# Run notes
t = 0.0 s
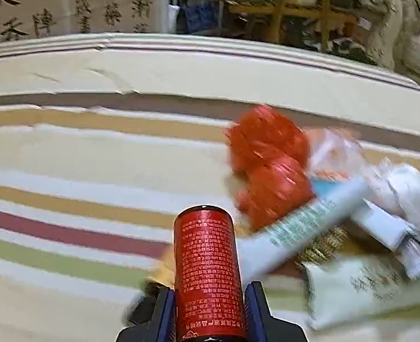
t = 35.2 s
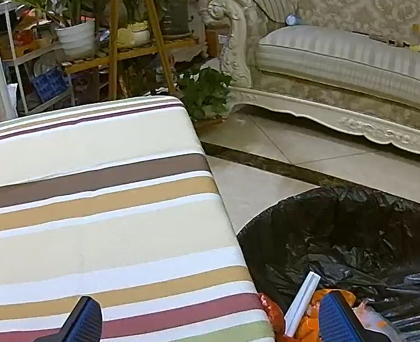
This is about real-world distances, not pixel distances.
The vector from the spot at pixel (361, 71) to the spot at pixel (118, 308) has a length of 58 in.
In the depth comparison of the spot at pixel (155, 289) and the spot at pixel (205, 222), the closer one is the spot at pixel (155, 289).
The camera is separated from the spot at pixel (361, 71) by 53 in.
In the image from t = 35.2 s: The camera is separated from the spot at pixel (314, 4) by 73 in.
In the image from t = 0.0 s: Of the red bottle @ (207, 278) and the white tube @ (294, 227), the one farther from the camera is the white tube.
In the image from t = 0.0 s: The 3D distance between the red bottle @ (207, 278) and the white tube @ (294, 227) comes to 3 in.
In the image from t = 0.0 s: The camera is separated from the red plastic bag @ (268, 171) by 8 in.
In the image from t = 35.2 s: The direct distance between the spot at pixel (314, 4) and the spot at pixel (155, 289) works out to 83 in.
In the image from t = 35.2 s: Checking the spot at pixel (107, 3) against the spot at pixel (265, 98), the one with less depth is the spot at pixel (107, 3).
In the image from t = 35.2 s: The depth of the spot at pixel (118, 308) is 7 in.
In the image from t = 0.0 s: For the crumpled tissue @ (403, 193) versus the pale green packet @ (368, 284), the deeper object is the crumpled tissue.
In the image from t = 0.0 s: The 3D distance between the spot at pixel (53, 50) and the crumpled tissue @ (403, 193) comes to 17 in.
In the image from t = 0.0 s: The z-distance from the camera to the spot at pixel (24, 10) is 30 in.
